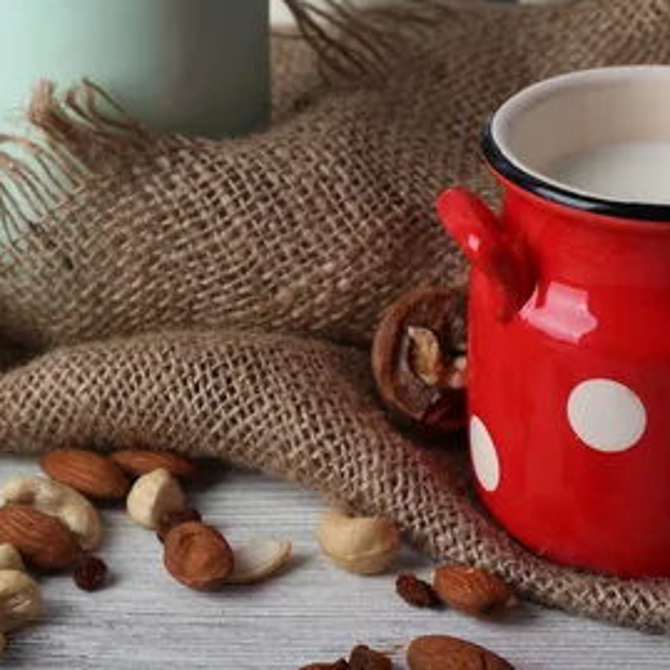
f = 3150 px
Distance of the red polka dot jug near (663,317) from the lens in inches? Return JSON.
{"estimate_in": 26.5}
